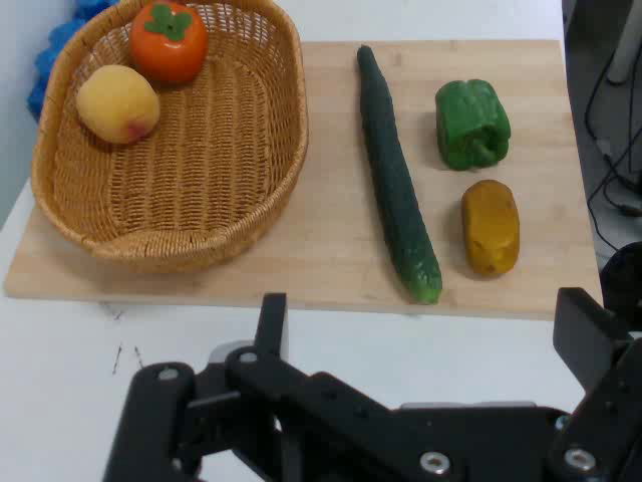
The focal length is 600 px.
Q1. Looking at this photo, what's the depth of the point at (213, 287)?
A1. approximately 55.7cm

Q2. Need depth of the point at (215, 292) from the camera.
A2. approximately 55.5cm

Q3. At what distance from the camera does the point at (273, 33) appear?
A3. approximately 66.3cm

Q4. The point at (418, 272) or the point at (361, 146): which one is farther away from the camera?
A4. the point at (361, 146)

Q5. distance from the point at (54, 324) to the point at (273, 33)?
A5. approximately 37.2cm

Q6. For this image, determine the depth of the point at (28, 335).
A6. approximately 55.3cm

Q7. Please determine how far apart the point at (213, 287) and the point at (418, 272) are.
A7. approximately 18.8cm

